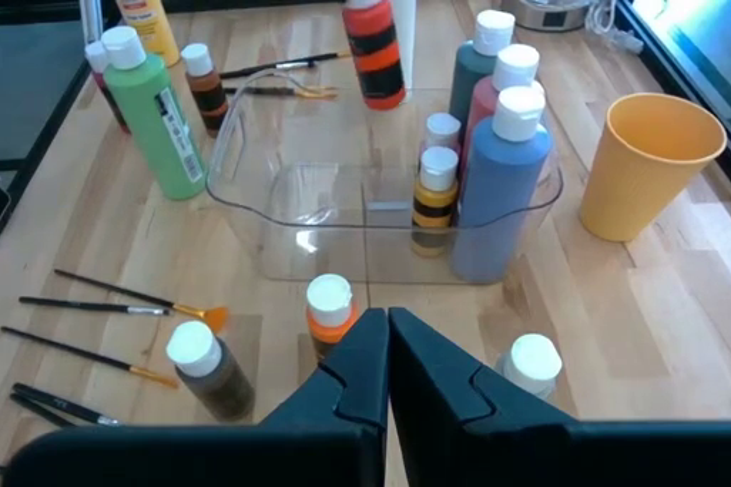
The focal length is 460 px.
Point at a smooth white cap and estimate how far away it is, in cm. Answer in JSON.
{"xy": [493, 27], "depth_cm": 32.8}
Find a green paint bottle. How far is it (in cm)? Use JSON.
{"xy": [136, 76], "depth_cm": 36.6}
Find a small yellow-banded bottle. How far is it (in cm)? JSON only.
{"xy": [436, 184], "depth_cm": 34.8}
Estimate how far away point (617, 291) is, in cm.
38.1
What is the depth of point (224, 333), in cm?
37.8
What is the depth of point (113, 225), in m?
0.46
